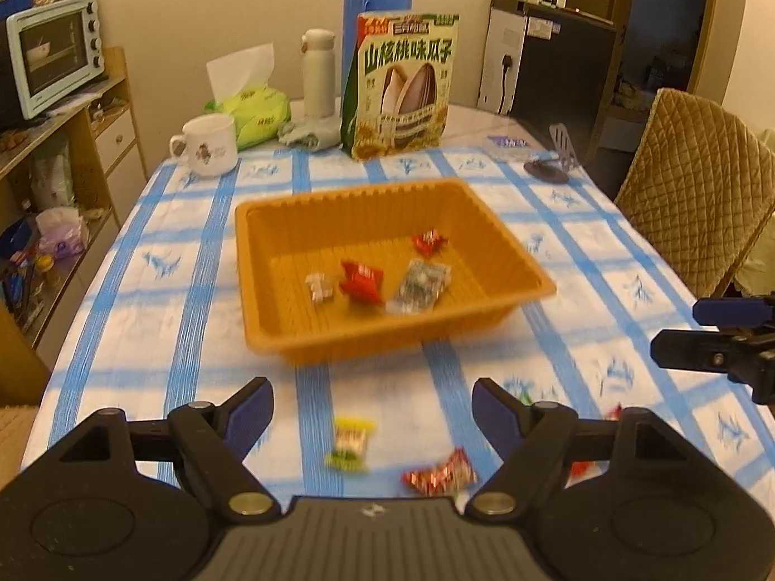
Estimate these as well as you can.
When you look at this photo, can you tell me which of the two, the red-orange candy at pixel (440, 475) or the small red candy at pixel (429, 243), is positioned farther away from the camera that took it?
the small red candy

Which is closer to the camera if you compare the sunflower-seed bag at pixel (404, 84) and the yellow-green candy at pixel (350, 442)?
the yellow-green candy

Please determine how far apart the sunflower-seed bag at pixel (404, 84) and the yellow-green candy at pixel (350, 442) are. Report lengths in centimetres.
around 54.4 centimetres

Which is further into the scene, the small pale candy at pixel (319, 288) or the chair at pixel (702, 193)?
the chair

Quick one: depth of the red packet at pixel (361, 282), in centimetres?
around 40.1 centimetres

